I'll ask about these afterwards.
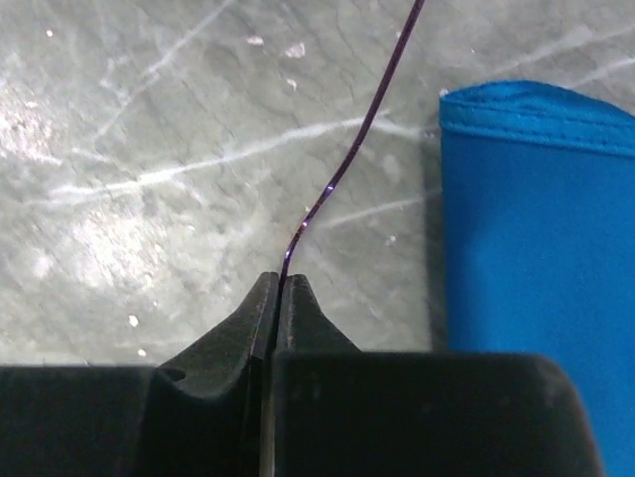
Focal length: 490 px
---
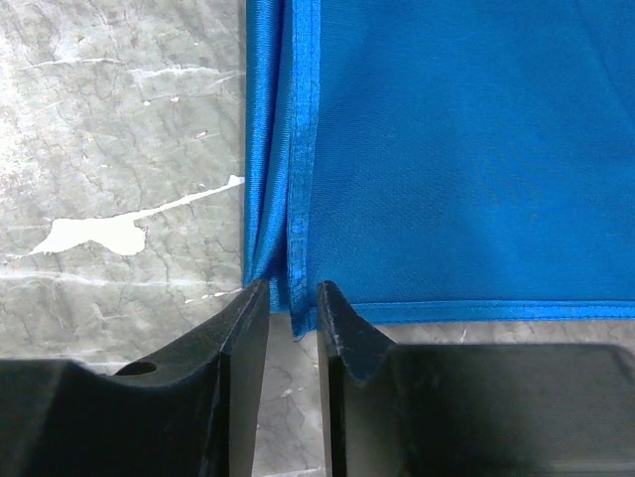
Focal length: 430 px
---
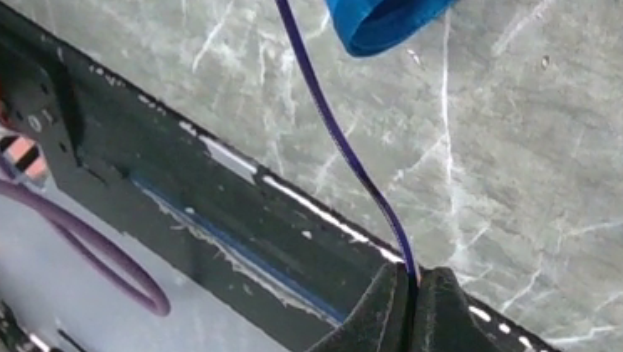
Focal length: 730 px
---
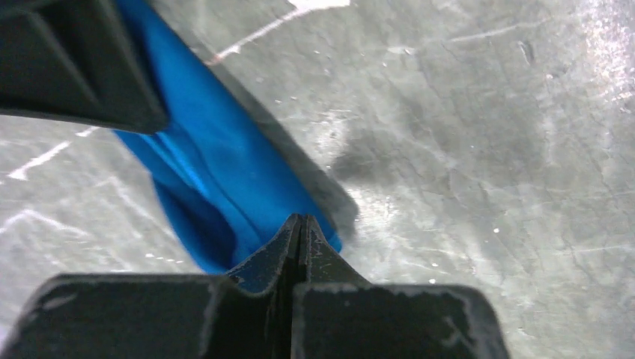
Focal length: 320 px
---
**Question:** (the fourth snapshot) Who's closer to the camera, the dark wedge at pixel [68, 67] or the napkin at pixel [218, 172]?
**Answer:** the dark wedge

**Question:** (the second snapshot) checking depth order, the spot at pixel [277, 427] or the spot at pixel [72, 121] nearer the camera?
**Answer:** the spot at pixel [72, 121]

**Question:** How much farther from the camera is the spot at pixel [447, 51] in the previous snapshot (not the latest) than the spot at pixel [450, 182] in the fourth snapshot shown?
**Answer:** 0.065 metres

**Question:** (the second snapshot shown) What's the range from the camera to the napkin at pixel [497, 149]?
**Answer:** 0.173 metres

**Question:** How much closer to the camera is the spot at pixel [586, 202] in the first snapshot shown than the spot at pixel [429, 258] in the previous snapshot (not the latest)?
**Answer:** 0.137 metres

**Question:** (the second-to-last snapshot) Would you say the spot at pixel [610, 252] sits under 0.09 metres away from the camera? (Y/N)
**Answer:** N

